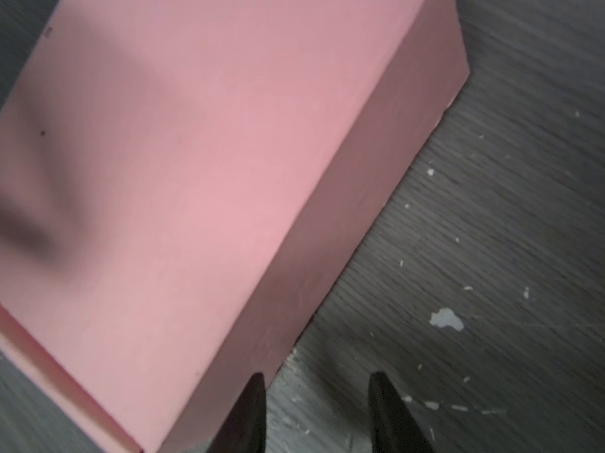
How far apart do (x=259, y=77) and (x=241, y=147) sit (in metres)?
0.019

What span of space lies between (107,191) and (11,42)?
13.6cm

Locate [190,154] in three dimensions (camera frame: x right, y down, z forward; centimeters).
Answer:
(-3.2, -2.0, 9.0)

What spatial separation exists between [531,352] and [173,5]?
0.508ft

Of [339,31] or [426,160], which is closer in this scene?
[339,31]

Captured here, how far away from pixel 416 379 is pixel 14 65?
9.13 inches

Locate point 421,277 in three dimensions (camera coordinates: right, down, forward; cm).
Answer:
(4.3, 1.7, 11.0)

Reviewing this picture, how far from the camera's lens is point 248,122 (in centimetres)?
8.6

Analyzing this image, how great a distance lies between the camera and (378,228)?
0.114 metres

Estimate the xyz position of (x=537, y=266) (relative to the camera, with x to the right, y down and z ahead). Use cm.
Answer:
(8.0, 1.3, 10.0)

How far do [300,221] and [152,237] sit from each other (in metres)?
0.044

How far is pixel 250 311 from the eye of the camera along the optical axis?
0.088 meters

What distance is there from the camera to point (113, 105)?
0.097 m

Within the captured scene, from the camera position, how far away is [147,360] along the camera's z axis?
91 mm

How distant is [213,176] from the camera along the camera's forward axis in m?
0.088

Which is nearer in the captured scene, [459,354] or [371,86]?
[371,86]

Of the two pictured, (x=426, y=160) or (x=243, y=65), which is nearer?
(x=243, y=65)

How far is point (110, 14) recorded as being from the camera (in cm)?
9.8

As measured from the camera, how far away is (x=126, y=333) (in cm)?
9.3

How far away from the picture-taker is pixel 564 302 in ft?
0.323
